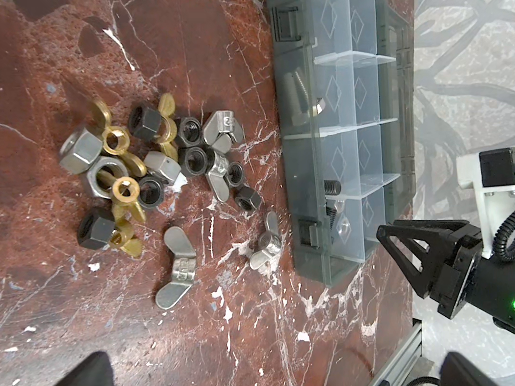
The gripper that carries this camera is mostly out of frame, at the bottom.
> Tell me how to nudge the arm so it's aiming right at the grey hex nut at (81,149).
Approximately 106mm left and 27mm up.
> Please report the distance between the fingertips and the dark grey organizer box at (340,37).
Close to 317mm.
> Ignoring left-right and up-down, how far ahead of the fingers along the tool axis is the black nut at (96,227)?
93mm more.
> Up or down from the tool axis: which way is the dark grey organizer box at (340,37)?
It's up in the gripper's frame.
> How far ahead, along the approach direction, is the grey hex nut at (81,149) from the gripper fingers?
About 102mm.
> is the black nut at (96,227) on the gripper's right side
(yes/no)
No.
